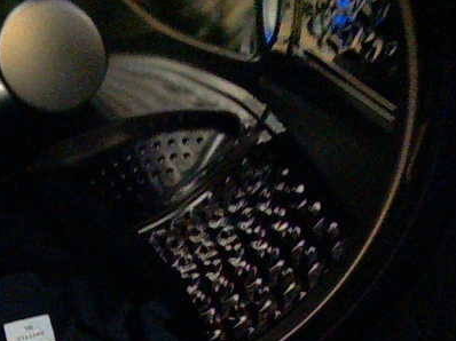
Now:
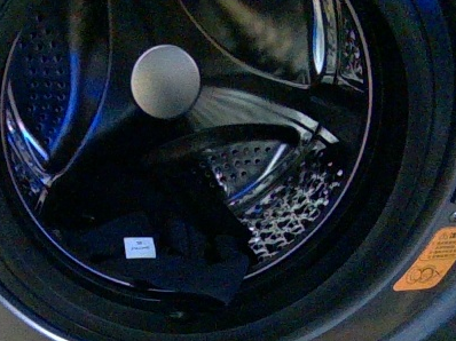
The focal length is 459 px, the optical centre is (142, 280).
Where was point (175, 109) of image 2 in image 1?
[73, 97]
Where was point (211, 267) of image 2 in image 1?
out of view
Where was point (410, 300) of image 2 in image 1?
out of view
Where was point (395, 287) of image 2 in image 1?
out of view
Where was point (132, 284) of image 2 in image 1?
out of view
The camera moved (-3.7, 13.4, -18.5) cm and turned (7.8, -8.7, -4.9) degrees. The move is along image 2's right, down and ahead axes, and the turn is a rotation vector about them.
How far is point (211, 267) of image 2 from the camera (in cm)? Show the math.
Match in image 1: out of view, so can't triangulate
Estimated depth ≈ 51.8 cm
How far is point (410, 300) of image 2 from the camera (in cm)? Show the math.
Match in image 1: out of view, so can't triangulate
Estimated depth ≈ 40.7 cm
